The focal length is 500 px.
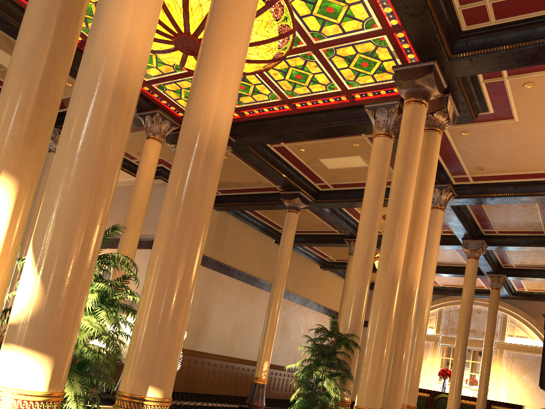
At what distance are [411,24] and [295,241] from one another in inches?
488

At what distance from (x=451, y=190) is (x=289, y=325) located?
10.7m

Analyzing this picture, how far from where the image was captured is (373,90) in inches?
350

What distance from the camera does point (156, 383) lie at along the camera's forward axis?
3184mm

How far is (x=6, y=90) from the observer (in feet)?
11.7

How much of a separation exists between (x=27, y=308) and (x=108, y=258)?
1517 mm

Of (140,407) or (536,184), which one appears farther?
(536,184)

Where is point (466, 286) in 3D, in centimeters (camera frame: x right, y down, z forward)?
(574, 235, 1405)

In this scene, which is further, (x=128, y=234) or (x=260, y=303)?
(x=260, y=303)

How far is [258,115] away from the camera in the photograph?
10671 mm

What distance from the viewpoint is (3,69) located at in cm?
1115

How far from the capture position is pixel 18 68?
11.8ft

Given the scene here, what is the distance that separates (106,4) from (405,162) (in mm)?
4959

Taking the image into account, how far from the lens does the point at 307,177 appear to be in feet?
43.6

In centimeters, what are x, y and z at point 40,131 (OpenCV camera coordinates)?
(-154, -46, 357)

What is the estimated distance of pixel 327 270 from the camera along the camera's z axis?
2272 centimetres

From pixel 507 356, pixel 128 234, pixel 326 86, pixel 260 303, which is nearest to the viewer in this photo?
pixel 326 86

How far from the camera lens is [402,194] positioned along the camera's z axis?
7.06m

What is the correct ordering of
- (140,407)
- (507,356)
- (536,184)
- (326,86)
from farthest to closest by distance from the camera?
(507,356) → (536,184) → (326,86) → (140,407)

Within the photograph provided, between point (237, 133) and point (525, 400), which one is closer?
point (237, 133)

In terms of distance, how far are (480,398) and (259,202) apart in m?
10.3

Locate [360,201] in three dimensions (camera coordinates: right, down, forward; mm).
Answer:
(2349, -91, 13325)

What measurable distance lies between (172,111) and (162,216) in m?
8.14
